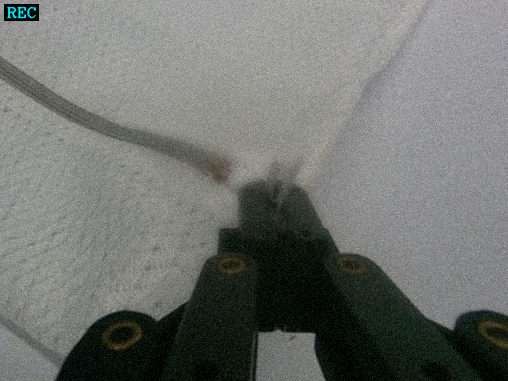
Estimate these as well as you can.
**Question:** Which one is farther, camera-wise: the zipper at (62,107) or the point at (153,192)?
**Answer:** zipper at (62,107)

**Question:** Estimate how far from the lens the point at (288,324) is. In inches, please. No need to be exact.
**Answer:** 3

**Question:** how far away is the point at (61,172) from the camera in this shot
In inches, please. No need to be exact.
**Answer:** 6

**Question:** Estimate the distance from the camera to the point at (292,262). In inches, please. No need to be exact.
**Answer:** 3

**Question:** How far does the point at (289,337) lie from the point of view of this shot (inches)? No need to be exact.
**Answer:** 5

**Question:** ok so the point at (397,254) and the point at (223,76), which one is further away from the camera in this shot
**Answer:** point at (223,76)

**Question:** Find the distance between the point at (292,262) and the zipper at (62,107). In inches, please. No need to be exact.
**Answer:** 6

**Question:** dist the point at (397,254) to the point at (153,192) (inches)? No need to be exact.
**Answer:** 4

